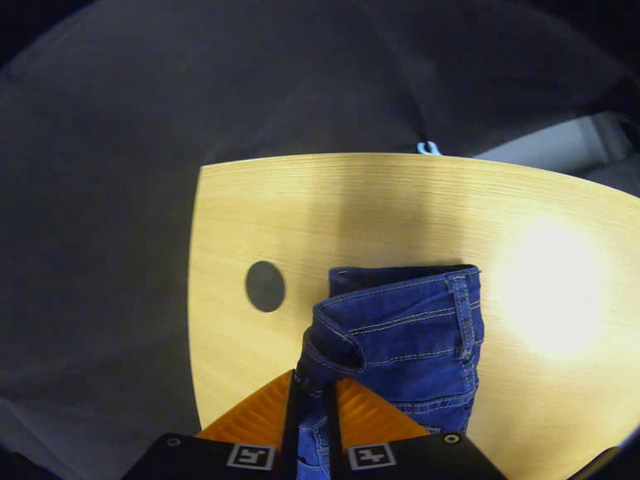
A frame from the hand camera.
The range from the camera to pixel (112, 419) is 176 millimeters.
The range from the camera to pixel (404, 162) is 204 millimeters.
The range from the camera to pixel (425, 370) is 131 millimeters.
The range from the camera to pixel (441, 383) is 125 millimeters.
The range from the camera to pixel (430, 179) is 193 millimeters.
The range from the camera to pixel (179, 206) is 289 millimeters.
